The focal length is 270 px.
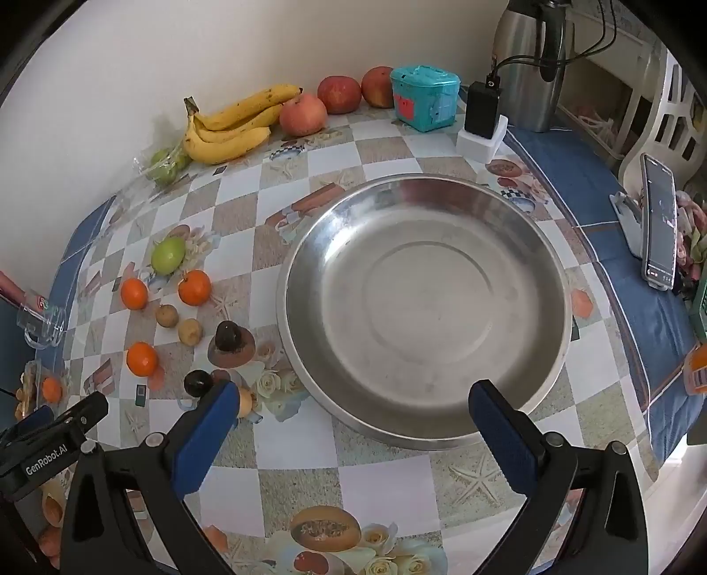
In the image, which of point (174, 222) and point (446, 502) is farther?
point (174, 222)

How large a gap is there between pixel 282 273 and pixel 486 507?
24.4 cm

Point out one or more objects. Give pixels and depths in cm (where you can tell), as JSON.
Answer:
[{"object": "steel bowl", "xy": [553, 283], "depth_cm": 18.0}, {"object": "green fruit", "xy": [168, 255], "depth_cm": 26.2}, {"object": "charger", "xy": [482, 111], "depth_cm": 23.0}, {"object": "oranges", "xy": [142, 359], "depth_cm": 21.1}, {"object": "kettle", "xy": [529, 70]}, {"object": "stand", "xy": [627, 224]}]

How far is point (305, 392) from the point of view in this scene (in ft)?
0.668

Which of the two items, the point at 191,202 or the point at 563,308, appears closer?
the point at 563,308

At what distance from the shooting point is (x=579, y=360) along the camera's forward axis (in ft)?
0.563

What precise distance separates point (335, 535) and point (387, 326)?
17.3 centimetres

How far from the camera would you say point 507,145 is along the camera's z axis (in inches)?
11.64

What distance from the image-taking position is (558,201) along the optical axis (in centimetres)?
24.3

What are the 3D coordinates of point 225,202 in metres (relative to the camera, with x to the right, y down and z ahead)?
(-0.170, -0.136, 0.317)

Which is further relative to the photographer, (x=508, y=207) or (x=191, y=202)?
(x=191, y=202)

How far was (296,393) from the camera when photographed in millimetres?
204

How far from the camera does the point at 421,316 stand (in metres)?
0.215

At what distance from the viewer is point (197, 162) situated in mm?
401

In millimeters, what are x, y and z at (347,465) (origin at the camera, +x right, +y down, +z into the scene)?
(-3, 119, 175)

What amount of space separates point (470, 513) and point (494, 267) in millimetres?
207

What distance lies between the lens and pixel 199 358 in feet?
0.754

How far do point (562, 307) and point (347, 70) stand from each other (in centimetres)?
50.5
